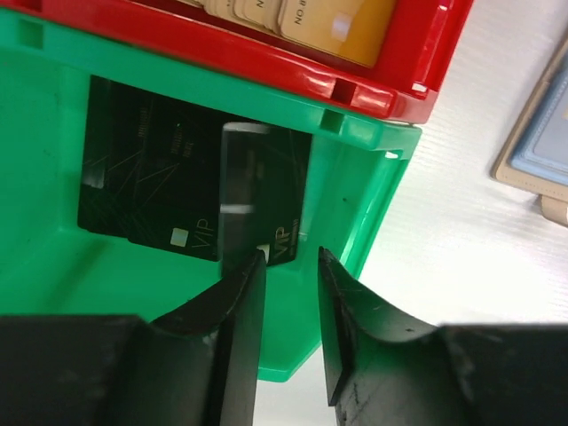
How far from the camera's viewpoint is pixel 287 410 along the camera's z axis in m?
0.278

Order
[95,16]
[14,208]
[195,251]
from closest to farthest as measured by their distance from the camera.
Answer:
1. [95,16]
2. [14,208]
3. [195,251]

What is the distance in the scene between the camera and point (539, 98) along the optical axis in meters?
0.191

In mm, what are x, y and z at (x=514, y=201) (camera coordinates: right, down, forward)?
(144, -8, 219)

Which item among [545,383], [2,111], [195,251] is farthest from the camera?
[195,251]

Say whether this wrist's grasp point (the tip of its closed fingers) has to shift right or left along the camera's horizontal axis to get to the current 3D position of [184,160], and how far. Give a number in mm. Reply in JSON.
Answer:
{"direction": "left", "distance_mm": 56}

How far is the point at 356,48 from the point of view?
0.524ft

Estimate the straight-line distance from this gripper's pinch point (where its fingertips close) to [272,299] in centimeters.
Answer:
5.3

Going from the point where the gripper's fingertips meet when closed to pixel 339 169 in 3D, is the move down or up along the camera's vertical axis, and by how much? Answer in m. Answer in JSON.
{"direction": "up", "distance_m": 0.043}

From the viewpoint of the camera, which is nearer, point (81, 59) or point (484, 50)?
point (81, 59)

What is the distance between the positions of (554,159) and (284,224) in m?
0.164

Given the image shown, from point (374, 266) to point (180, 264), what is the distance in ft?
0.402

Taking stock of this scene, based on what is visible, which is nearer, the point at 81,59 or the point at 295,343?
the point at 81,59

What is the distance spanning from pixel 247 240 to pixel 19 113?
11.7 cm

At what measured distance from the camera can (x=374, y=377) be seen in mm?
54

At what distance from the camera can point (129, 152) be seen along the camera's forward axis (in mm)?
177

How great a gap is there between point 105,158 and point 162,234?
0.050 m

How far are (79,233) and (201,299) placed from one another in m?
0.136

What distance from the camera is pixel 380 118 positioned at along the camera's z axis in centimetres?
11.4

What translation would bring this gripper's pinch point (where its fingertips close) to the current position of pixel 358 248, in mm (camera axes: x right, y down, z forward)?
(35, -1, 30)

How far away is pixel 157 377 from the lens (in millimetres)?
41

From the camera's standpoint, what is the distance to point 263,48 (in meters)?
0.101

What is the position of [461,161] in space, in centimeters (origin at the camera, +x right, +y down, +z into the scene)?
(10.3, -3.1, 20.5)

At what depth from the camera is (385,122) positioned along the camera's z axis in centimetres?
11.8

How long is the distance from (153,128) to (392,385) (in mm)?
164

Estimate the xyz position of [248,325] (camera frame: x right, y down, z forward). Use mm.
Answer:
(-10, 29, 91)

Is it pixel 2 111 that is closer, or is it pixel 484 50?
pixel 2 111
